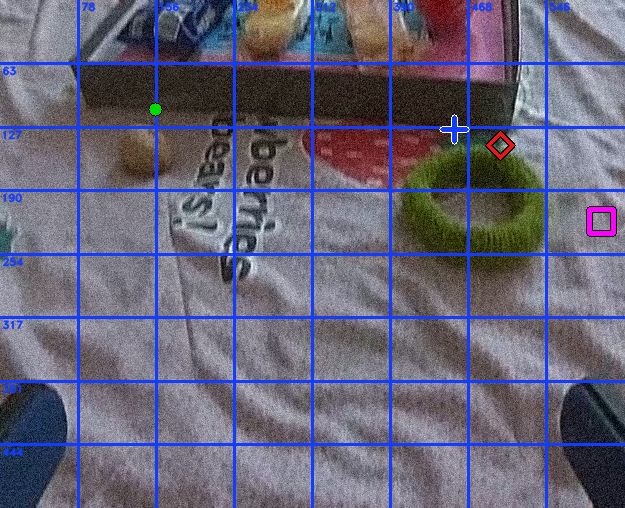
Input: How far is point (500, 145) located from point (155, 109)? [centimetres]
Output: 23.4
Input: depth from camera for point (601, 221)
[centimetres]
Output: 28.4
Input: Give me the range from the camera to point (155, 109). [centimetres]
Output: 40.3
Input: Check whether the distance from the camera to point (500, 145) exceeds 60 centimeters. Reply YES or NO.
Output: NO.
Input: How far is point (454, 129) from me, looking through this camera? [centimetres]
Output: 35.7
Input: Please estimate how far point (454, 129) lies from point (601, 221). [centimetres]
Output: 11.3
